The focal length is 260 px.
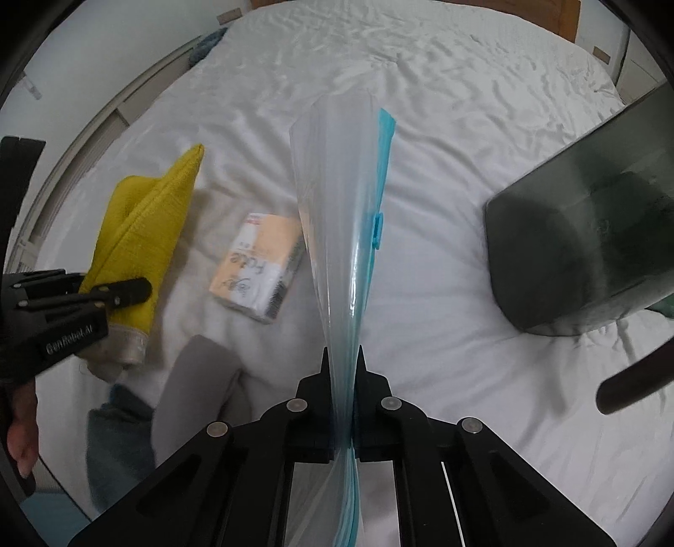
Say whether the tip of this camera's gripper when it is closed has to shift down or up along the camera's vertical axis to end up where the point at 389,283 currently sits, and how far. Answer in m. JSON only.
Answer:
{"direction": "up", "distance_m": 0.037}

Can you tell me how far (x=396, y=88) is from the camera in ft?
0.73

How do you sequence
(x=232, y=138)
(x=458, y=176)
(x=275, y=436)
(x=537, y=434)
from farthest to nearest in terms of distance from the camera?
(x=232, y=138), (x=458, y=176), (x=537, y=434), (x=275, y=436)

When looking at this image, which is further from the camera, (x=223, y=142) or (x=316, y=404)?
(x=223, y=142)

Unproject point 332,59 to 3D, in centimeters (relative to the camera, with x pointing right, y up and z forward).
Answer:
(-0.6, 32.0, 27.1)

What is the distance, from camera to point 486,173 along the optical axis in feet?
0.54

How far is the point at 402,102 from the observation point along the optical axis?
0.684 ft

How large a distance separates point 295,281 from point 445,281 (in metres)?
0.09

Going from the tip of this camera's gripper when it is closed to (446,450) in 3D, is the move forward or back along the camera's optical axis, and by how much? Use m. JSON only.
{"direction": "back", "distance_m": 0.067}

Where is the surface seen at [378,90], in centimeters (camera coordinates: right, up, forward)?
(4.5, 21.0, 22.5)

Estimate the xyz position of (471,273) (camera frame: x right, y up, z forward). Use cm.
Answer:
(7.9, 0.7, 14.0)

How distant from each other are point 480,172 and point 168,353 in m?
0.26

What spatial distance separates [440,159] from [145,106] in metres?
0.53

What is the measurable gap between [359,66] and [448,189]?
0.24 meters

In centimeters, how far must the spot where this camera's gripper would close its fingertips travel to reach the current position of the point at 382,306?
3.5

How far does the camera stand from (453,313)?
134 mm

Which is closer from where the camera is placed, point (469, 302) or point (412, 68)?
point (469, 302)

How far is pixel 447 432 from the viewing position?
0.224 ft

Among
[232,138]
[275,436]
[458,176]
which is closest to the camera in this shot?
[275,436]

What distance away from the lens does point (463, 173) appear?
164mm

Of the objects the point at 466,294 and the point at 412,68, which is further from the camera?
the point at 412,68

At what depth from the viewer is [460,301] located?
0.14 m

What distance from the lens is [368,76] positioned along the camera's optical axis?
24.0 cm

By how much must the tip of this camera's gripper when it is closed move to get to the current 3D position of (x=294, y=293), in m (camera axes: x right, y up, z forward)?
(-0.025, 0.031, 0.020)

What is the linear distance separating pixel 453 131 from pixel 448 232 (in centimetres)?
11.3

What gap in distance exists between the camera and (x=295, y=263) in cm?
15.3

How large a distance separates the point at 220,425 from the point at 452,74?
39.8 centimetres
